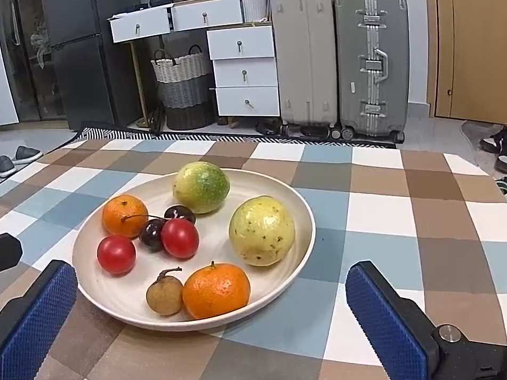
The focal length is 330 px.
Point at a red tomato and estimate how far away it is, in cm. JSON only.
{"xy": [117, 253], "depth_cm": 23.7}
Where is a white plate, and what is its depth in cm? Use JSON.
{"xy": [120, 297], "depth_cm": 22.5}
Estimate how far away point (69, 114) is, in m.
2.188
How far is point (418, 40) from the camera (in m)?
1.507
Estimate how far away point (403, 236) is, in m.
0.241
